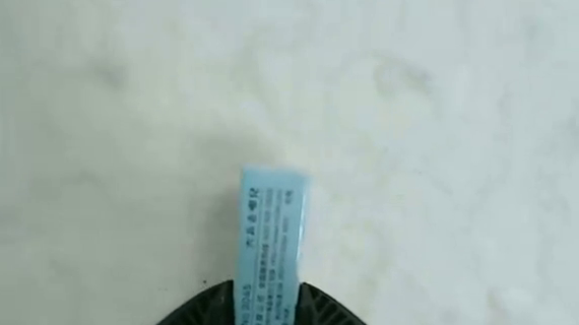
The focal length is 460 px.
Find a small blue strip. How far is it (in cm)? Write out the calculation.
Location: (274, 229)
Edges: (234, 283), (298, 289)
Size in pixels = √((298 - 234)² + (289 - 283)²) = 64 px
Physical size ≈ 1.7 cm
Depth = focal length × physical size / size in pixels = 460 × 1.7 / 64 = 12.2 cm
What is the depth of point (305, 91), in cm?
13.0
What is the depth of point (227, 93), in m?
0.131
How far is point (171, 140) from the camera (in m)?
0.133
